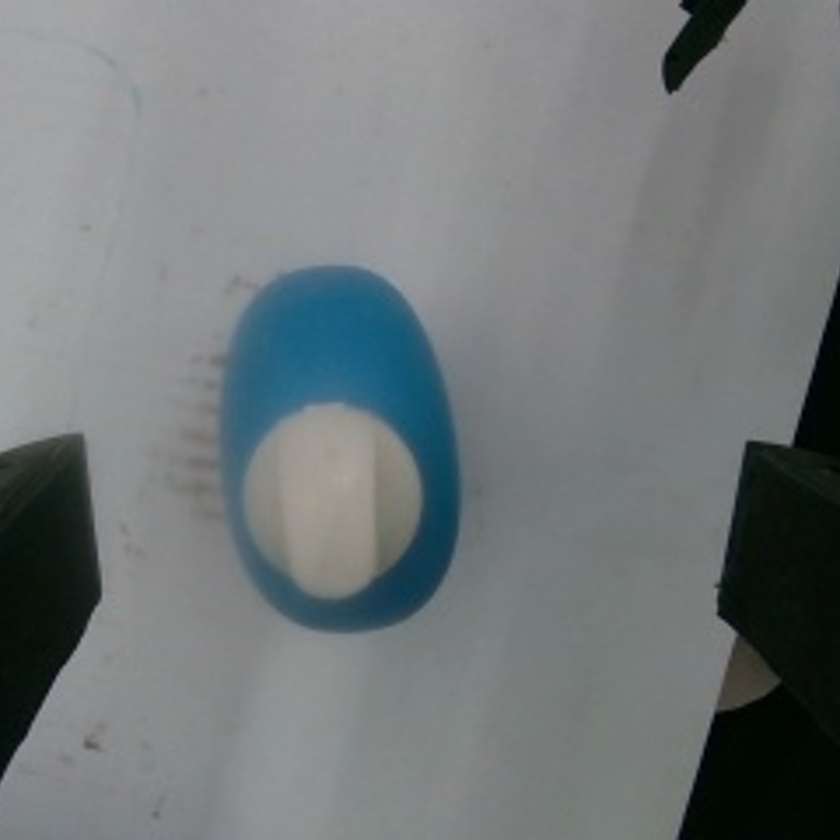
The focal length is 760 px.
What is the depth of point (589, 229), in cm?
31.6
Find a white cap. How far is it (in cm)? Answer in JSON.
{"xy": [334, 491], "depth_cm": 13.1}
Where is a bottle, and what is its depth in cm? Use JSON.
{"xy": [348, 442], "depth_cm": 13.4}
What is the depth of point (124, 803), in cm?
33.8
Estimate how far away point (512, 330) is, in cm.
32.0
